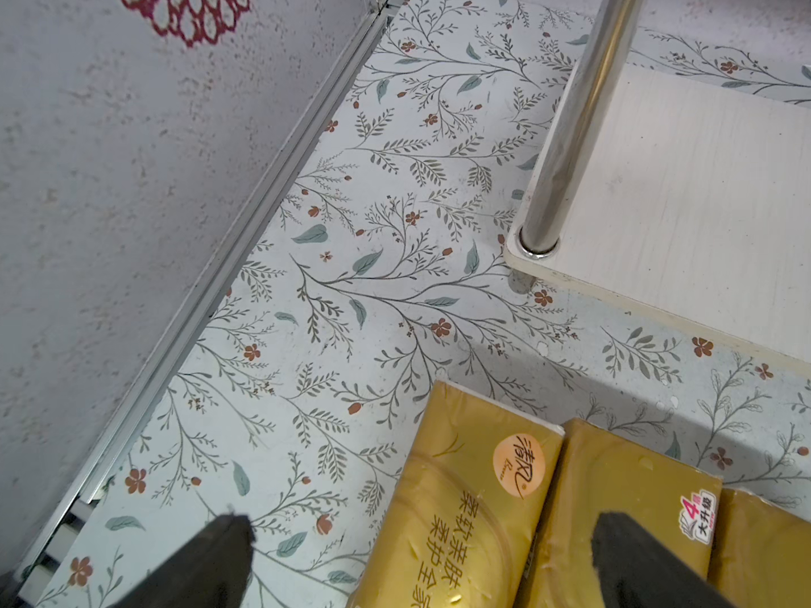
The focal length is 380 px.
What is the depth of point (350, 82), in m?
0.430
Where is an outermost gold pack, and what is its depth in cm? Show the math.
Location: (430, 604)
Edge pixels: (384, 520), (521, 574)
Size in the image = sqrt((521 - 384)^2 + (574 - 520)^2) = 147 px
Real size ≈ 7.6 cm
Depth = focal length * real size / size in the image = 380 * 7.6 / 147 = 19.6 cm
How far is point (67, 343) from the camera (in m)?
0.297
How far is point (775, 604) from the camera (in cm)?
18.5
